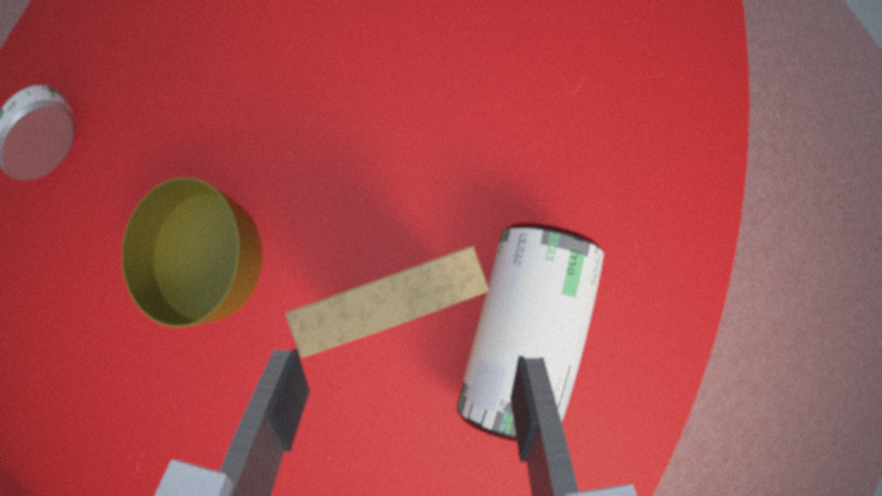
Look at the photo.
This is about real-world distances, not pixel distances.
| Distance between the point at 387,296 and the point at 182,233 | 19.7 centimeters |
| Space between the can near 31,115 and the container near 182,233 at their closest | 15.0 centimeters |
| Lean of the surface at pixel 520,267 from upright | 44 degrees |
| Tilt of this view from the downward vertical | 8 degrees |
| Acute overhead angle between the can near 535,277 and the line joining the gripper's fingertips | 76 degrees |
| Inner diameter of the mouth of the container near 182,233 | 9.2 centimeters |
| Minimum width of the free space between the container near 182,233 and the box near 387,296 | 5.7 centimeters |
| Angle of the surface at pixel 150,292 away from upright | 2 degrees |
